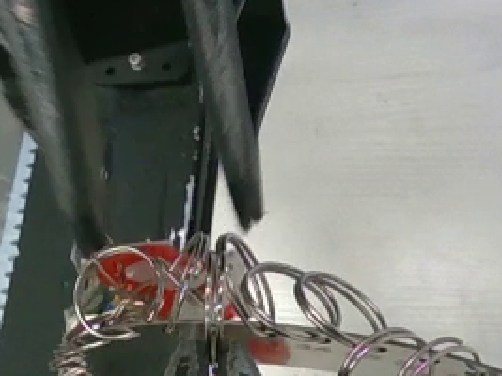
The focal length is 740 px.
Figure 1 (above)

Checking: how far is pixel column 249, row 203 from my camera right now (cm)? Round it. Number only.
13
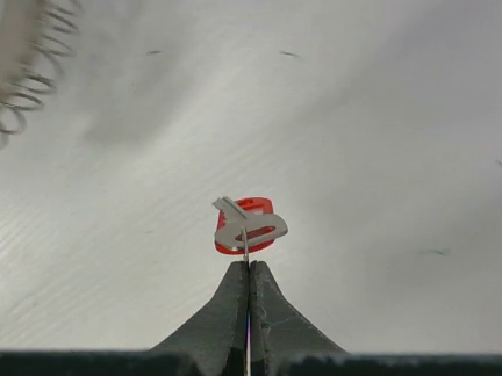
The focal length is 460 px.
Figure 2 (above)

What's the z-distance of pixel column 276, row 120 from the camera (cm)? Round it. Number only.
26
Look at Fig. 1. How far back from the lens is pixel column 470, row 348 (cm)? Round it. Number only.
37
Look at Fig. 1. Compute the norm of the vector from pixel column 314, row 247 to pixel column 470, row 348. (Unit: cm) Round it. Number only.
10
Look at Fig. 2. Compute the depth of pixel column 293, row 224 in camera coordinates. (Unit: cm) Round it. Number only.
27
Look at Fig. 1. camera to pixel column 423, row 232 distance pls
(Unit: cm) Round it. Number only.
41
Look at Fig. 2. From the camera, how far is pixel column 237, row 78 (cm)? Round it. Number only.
26
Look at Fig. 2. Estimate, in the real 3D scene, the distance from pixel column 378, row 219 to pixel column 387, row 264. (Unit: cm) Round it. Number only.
3
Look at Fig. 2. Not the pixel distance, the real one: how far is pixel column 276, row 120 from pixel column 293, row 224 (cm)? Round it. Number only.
6
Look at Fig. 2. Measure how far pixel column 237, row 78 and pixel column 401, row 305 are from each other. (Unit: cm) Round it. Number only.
16
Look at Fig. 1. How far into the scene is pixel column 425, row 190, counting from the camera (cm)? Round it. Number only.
42
